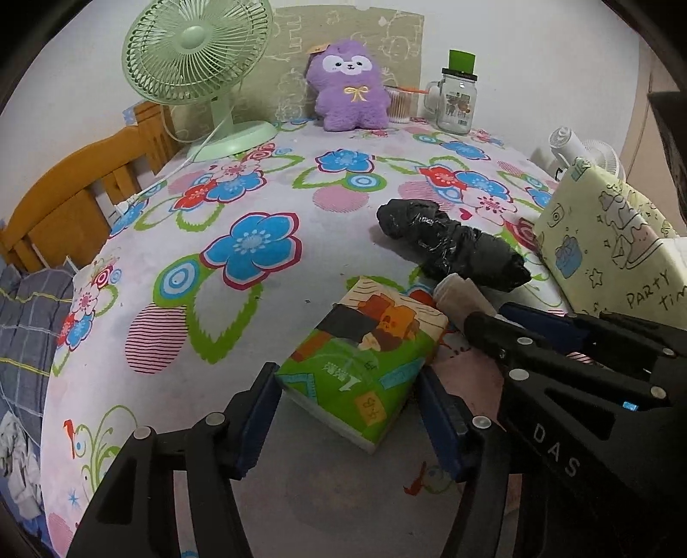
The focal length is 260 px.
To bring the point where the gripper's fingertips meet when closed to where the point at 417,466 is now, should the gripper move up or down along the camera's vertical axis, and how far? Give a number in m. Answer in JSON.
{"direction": "down", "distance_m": 0.043}

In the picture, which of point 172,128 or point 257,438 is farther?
point 172,128

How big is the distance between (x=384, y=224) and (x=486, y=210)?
13.6 cm

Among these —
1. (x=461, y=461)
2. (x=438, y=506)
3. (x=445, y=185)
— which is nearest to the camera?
(x=461, y=461)

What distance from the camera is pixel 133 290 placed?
0.170 m

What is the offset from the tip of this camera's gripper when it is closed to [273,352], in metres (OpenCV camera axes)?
(-0.040, -0.005, 0.011)

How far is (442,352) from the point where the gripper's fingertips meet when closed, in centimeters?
5.6

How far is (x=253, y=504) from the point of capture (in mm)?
90

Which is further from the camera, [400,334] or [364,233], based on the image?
[364,233]

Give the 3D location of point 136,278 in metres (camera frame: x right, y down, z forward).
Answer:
(-0.186, -0.019, 0.179)

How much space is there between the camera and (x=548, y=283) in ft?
0.567

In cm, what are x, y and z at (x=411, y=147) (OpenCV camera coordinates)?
(9.9, -23.1, 34.3)

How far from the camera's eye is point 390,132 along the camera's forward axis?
0.390 meters

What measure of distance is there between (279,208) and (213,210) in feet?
0.241

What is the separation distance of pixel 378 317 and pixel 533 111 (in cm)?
86.1

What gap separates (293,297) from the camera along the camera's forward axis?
16.5 cm

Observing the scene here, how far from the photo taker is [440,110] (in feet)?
1.303

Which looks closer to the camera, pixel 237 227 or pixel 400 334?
pixel 400 334

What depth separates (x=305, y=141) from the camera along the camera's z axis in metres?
0.357

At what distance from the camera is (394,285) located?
0.558 feet

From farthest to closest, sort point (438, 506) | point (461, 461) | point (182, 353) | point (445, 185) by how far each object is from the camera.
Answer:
point (445, 185), point (182, 353), point (438, 506), point (461, 461)

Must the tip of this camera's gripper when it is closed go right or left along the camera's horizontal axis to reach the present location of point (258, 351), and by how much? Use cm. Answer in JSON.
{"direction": "left", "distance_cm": 4.9}

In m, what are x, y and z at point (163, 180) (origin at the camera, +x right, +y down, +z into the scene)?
(-0.285, -0.186, 0.309)

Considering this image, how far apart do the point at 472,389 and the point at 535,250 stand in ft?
0.529

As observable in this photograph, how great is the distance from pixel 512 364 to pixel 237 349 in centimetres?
13.9

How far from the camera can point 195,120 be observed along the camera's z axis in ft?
1.336

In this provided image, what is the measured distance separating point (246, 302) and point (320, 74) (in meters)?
0.439
